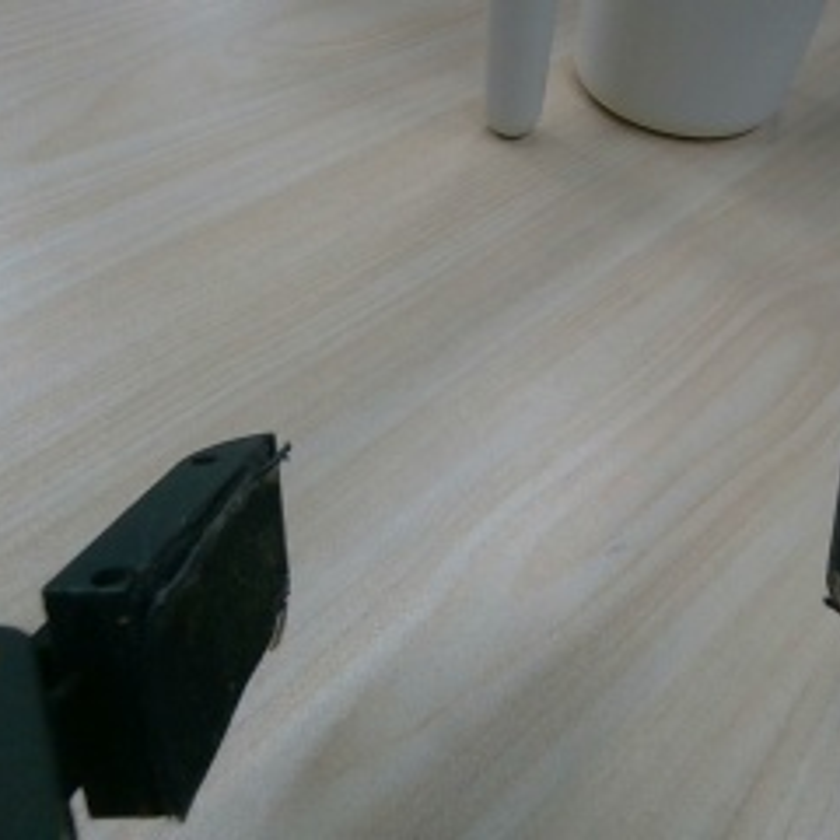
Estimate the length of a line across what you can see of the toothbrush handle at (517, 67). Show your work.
Actual size ≈ 1.7 cm
Edges: (489, 64), (548, 72)
Apparent size = sqrt((548 - 489)^2 + (72 - 64)^2) = 60 px
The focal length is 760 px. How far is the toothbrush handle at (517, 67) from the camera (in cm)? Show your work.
Distance from the camera = focal length * actual size / apparent size = 760 * 1.7 / 60 = 21.5 cm
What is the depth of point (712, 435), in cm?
16.5
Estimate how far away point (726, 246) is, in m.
0.205
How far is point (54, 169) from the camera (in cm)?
19.8
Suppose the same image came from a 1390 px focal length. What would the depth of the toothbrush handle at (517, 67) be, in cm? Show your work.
Distance from the camera = focal length * actual size / apparent size = 1390 * 1.7 / 60 = 39.4 cm
